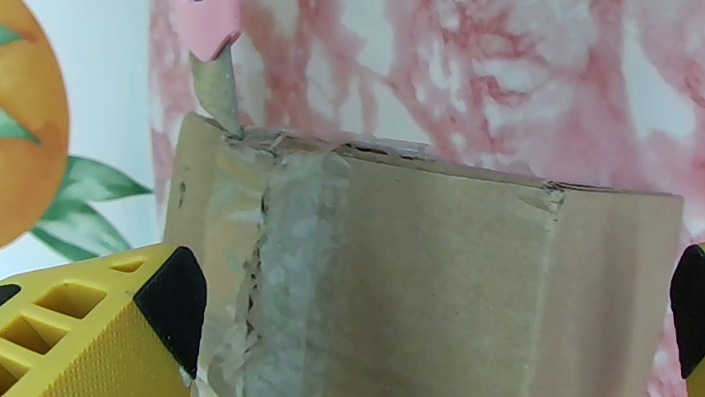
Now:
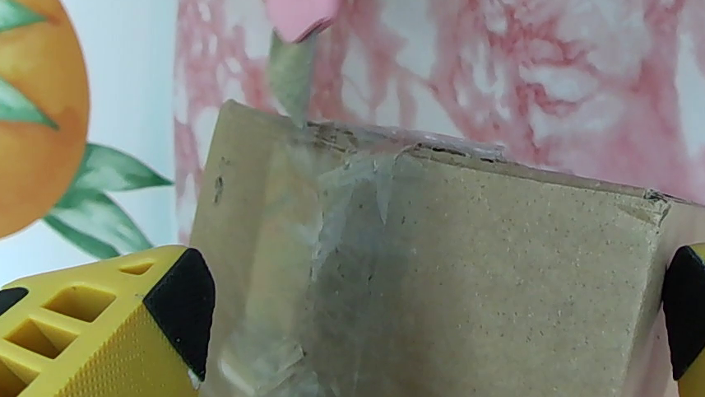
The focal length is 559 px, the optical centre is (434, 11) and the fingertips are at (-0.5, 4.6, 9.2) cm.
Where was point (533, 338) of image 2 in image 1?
[449, 318]
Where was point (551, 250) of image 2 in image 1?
[459, 237]
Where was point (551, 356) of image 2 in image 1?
[466, 334]
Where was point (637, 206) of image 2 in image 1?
[534, 196]
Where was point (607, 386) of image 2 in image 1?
[520, 363]
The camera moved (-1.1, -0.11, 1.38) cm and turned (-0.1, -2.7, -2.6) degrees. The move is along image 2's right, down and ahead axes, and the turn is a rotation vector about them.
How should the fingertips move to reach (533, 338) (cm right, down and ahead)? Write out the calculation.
Match in image 1: (449, 318)
Lens distortion: too large to triangulate
Estimated depth ≈ 8.9 cm
Right of the camera ≈ 1.8 cm
Down from the camera ≈ 6.1 cm
Offset = (right, down, depth) - fingertips = (1.8, 6.1, 8.9) - (-0.5, 4.6, 9.2) = (2.3, 1.5, -0.3) cm
Between the fingers? maybe
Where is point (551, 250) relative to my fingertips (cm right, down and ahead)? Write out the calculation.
Match in image 1: (459, 237)
Lens distortion: too large to triangulate
Estimated depth ≈ 9.2 cm
Right of the camera ≈ 2.1 cm
Down from the camera ≈ 4.3 cm
Offset = (right, down, depth) - fingertips = (2.1, 4.3, 9.2) - (-0.5, 4.6, 9.2) = (2.6, -0.3, 0.0) cm
Between the fingers? maybe
